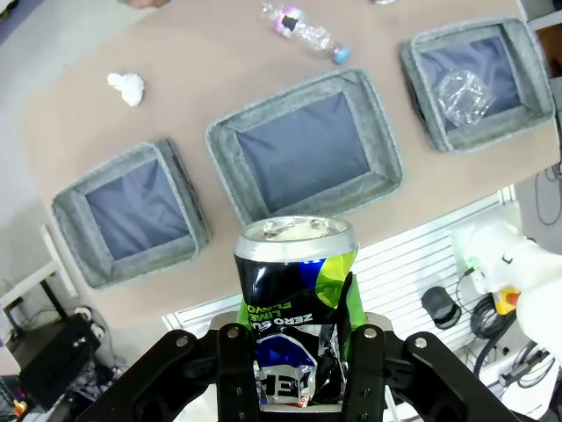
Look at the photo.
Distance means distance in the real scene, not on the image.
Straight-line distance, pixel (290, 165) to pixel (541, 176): 174.0 cm.
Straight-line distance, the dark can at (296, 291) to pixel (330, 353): 2.9 cm.
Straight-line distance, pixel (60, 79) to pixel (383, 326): 76.3 cm.
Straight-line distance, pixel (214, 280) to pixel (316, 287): 57.0 cm.
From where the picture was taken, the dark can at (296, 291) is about 11.1 cm away.
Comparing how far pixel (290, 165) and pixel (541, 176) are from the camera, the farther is pixel (541, 176).
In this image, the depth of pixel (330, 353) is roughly 11.4 cm.
